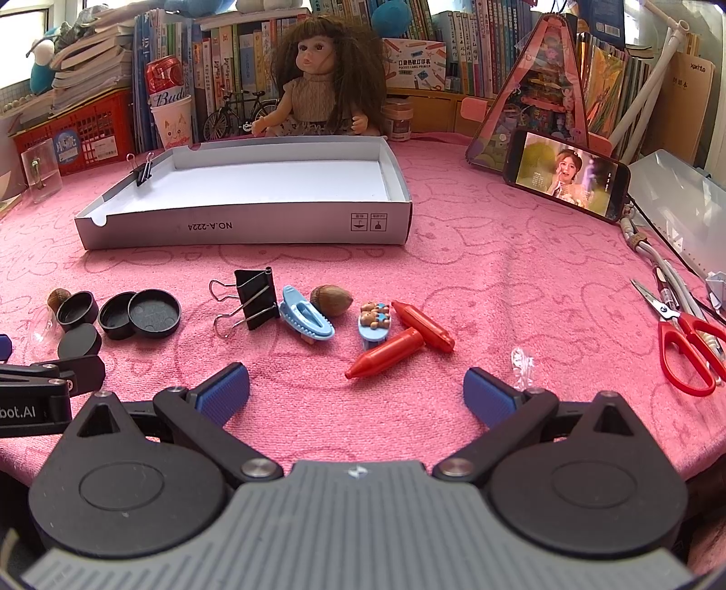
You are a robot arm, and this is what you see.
Q: How distant is the surface at (x=164, y=384) from the surface at (x=431, y=172)?
A: 38.3 cm
Q: How distant is the surface at (x=517, y=186) from the surface at (x=449, y=56)?
A: 32.6 cm
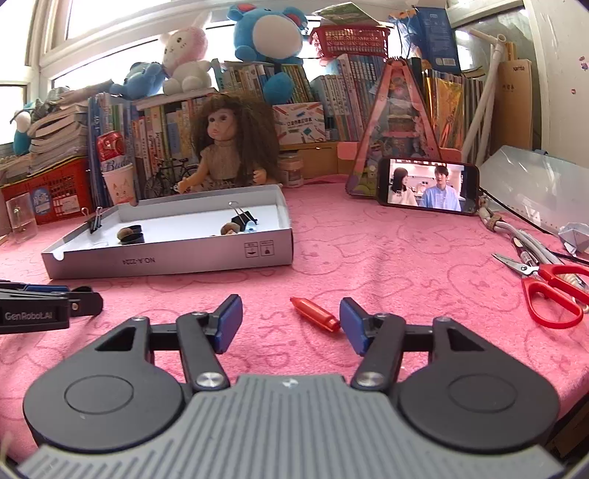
Q: How distant is the surface at (x=489, y=221) from the surface at (x=417, y=34)?
A: 60.0 cm
Q: How distant is the surface at (x=471, y=140) from the surface at (x=490, y=290)?
A: 53.1 cm
